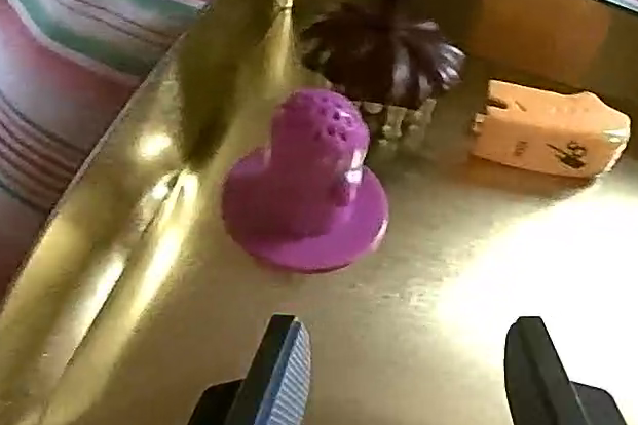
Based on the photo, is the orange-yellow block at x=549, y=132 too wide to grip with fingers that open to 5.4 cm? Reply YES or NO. NO
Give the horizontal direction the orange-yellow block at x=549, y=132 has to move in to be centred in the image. left
